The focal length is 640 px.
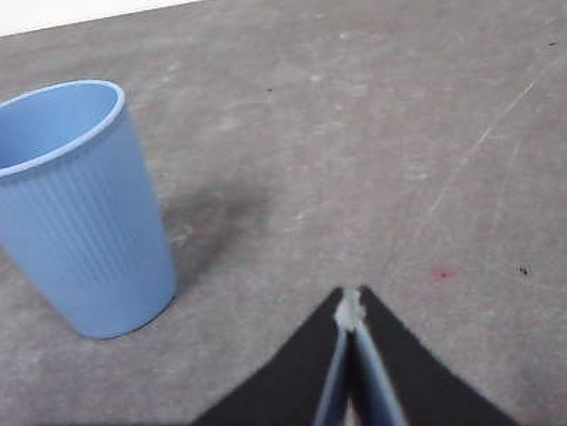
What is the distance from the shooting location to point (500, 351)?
255 millimetres

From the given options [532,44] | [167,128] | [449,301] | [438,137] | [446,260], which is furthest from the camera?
[167,128]

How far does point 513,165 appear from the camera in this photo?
0.347 meters

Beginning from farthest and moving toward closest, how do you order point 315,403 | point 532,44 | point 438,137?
point 532,44, point 438,137, point 315,403

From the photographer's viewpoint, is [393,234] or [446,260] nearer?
[446,260]

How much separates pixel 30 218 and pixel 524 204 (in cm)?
22.9

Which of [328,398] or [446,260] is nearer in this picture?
[328,398]

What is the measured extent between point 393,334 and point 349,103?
0.369 m

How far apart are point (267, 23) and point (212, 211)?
0.314m

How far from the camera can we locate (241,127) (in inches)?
18.68

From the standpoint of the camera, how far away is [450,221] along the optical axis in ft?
1.069

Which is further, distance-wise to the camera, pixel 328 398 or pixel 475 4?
pixel 475 4

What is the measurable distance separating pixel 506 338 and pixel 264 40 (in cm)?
42.4

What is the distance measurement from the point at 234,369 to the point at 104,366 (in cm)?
6.5

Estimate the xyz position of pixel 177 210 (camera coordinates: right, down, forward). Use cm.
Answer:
(-6.5, -0.2, 40.6)

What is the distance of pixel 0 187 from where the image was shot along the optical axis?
10.23 inches

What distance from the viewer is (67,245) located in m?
0.283

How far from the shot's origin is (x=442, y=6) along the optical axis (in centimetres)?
56.5

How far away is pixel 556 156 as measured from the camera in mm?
344

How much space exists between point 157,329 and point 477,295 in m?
0.154

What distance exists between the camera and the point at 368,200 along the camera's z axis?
0.361 metres

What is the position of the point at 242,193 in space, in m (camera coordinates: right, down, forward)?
(-0.025, -0.012, 0.401)

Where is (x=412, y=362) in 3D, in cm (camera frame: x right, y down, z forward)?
(1.9, 2.2, 9.6)
